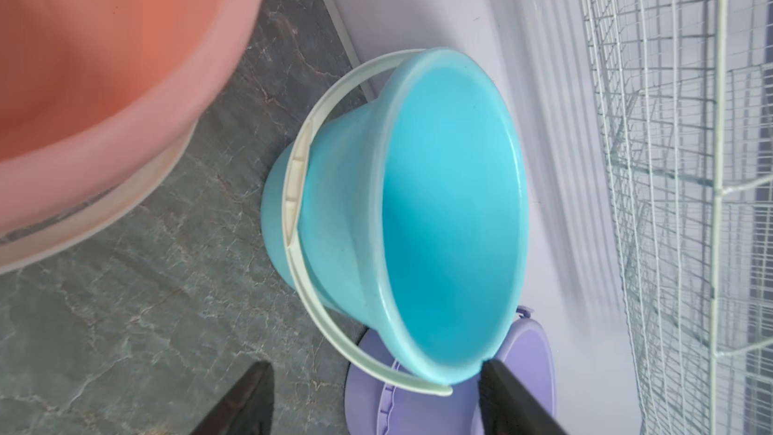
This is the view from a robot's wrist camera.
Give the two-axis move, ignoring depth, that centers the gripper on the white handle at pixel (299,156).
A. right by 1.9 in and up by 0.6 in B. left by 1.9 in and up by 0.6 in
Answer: B. left by 1.9 in and up by 0.6 in
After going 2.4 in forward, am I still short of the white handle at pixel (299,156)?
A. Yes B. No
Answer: A. Yes
